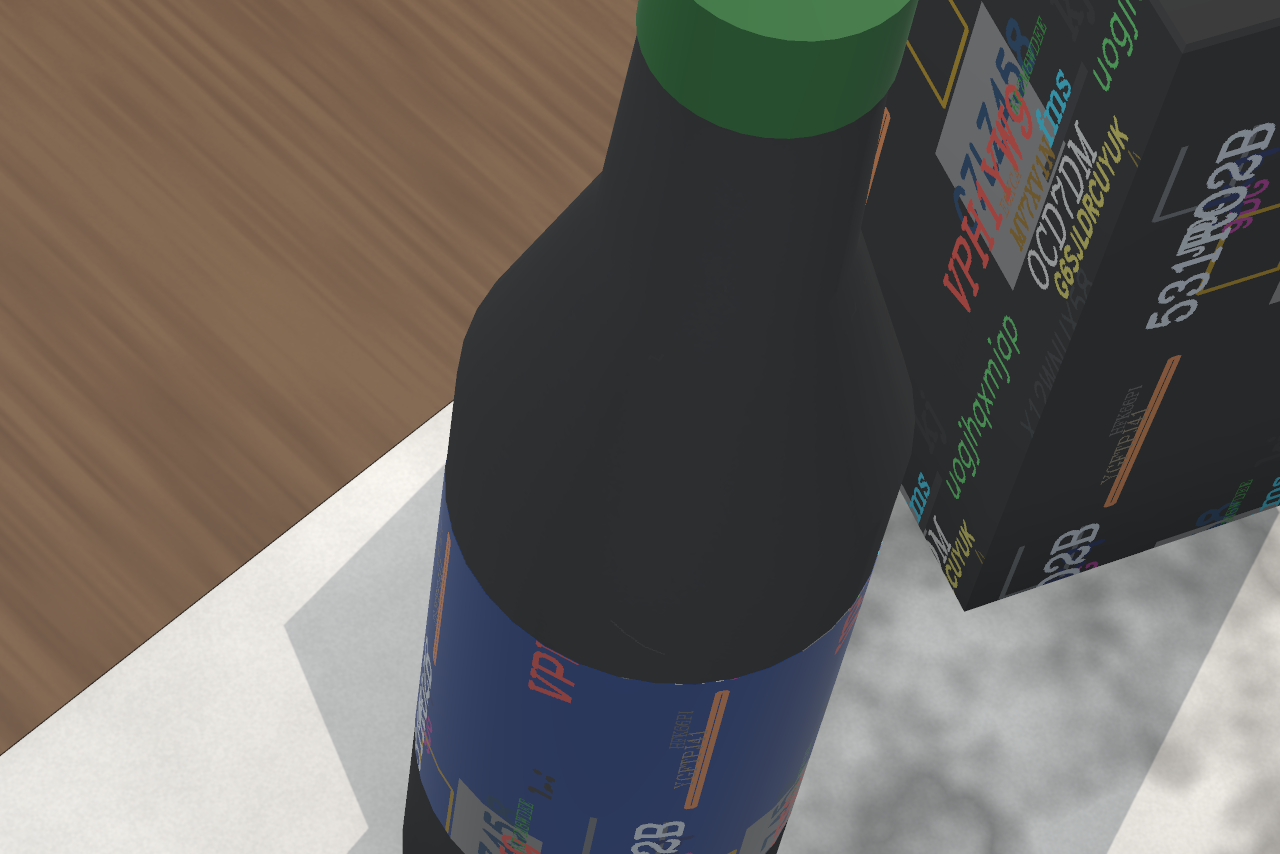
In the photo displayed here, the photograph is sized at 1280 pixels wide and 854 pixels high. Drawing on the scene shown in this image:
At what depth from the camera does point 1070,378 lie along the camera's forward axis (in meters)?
0.530

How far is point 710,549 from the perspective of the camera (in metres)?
0.424

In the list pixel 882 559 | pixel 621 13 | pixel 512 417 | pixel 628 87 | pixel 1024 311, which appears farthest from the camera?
pixel 621 13

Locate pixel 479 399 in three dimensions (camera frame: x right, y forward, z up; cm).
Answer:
(-2.0, 43.4, 0.3)

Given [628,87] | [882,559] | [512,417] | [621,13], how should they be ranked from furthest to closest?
[621,13], [882,559], [512,417], [628,87]

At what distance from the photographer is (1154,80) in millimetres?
470

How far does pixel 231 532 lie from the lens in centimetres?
58.4

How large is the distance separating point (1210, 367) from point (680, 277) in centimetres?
17.5

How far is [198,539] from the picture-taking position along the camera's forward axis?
1.913 feet

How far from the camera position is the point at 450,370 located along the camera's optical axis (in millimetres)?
607

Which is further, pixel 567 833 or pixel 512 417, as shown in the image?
pixel 567 833

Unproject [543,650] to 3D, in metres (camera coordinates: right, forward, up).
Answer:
(-0.013, 0.450, -0.029)

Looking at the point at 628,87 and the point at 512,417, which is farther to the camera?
the point at 512,417

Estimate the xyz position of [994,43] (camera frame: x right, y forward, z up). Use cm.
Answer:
(5.3, 51.4, 5.8)

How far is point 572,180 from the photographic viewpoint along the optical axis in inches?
24.87

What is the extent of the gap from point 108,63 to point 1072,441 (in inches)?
7.88

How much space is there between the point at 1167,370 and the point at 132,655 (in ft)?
0.580

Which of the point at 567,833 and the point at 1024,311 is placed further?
the point at 1024,311

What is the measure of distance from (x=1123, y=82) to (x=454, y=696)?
12.7 centimetres

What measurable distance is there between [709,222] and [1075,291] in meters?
0.138

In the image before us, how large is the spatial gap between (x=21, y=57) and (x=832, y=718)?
7.70 inches

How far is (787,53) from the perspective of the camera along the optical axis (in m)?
0.360

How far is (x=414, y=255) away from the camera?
0.619 meters
